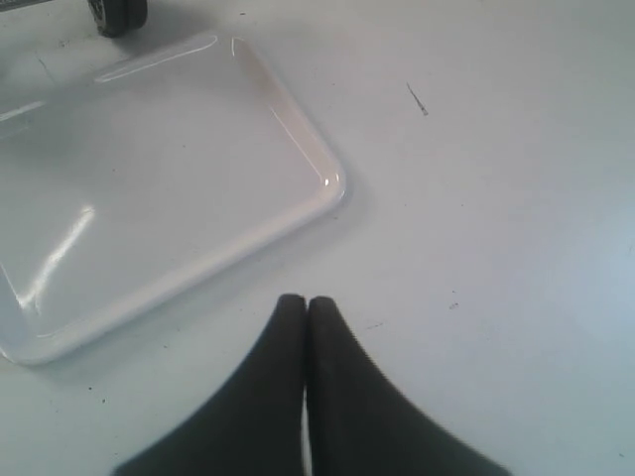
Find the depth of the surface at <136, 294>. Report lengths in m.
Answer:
0.362
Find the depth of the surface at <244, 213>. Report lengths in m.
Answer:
0.400
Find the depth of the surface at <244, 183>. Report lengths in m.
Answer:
0.414
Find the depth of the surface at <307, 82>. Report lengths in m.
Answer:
0.473
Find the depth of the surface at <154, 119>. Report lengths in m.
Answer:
0.438
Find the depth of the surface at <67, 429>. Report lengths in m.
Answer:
0.319
